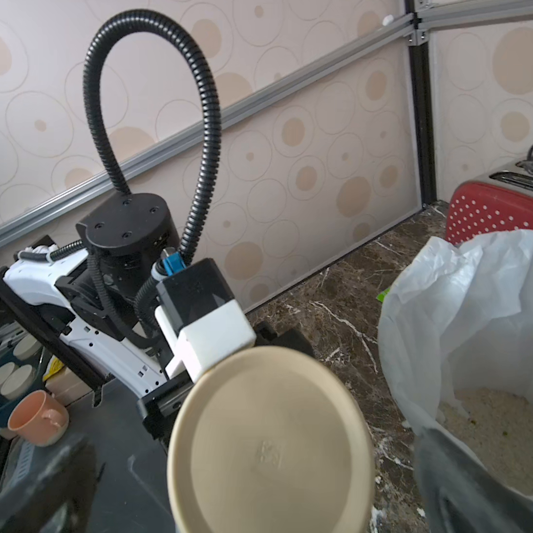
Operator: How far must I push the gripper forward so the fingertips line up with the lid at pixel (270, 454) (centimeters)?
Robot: 2.0 cm
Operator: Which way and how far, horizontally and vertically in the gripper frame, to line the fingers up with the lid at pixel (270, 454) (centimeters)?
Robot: right 0.5 cm, down 3.0 cm
